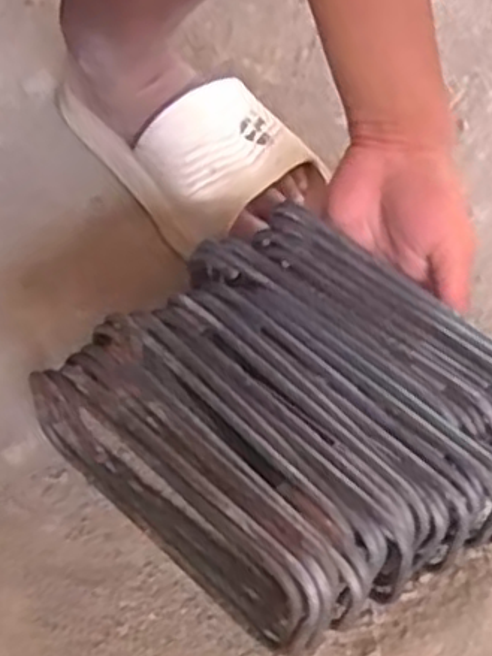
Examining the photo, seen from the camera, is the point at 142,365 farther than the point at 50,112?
No

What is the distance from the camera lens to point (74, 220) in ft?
2.16

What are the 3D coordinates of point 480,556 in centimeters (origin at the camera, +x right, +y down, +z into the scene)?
(13.5, 13.2, 49.8)

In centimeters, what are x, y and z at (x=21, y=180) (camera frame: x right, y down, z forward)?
(-16.8, -11.0, 67.9)

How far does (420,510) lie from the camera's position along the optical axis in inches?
17.39

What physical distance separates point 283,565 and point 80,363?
0.16 meters

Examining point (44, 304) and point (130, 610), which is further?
point (44, 304)

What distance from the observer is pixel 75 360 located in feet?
1.64

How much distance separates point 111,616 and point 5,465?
0.12 m

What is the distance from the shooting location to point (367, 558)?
431mm

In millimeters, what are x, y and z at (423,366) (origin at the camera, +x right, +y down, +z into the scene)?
(98, 21, 481)

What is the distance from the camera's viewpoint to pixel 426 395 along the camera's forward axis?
1.553ft

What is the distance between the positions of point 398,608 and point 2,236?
38.4 centimetres

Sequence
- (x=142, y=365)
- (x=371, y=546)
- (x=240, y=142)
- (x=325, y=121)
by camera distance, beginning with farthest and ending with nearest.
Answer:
(x=325, y=121)
(x=240, y=142)
(x=142, y=365)
(x=371, y=546)

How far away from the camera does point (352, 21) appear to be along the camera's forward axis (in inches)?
19.45

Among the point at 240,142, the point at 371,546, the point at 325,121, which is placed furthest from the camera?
the point at 325,121

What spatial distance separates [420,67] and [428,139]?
39 mm

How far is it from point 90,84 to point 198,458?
0.987 feet

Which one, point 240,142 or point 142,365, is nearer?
point 142,365

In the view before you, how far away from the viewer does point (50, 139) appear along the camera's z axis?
692 millimetres

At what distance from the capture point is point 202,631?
18.99 inches

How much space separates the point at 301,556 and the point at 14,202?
14.82 inches

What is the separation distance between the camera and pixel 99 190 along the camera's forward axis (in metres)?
0.66
